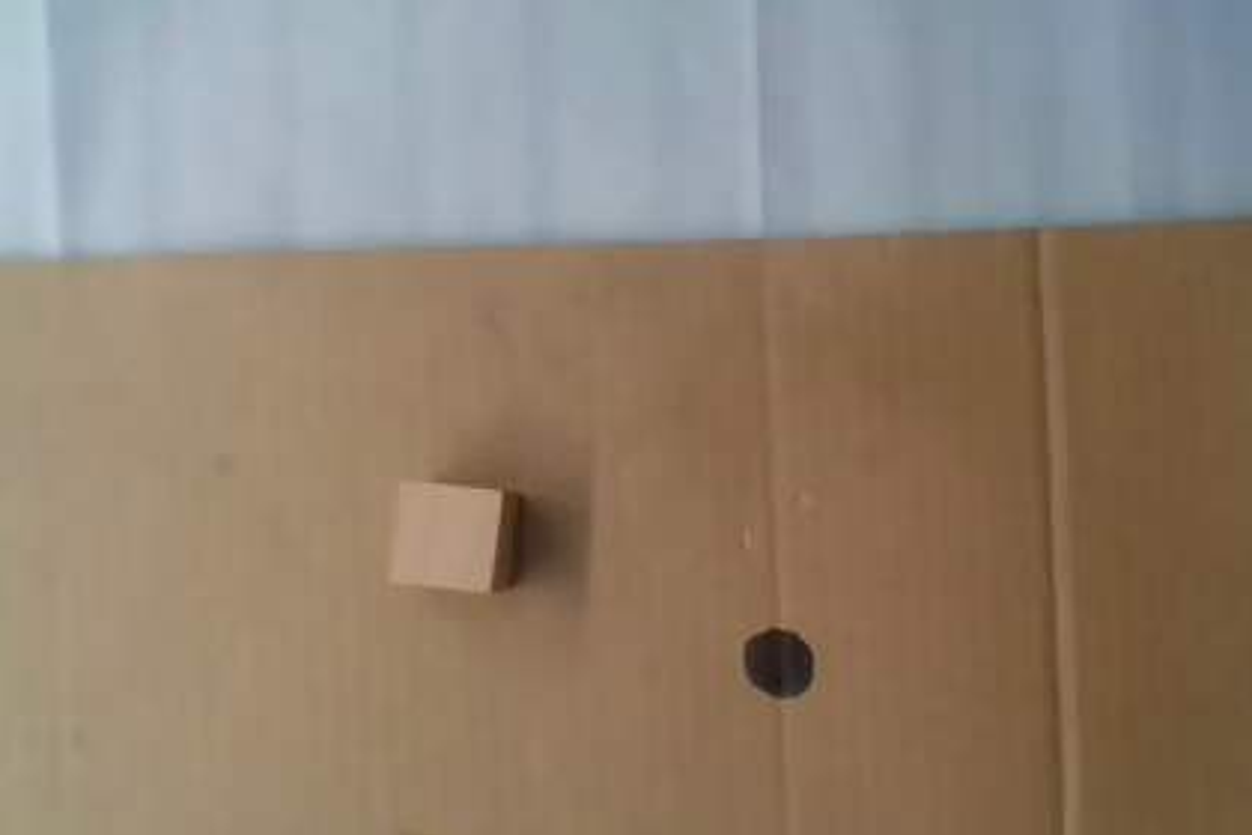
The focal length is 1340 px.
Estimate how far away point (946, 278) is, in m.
0.417
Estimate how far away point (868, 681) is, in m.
0.414
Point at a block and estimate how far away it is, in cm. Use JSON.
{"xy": [451, 538], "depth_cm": 38.5}
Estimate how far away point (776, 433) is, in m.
0.415
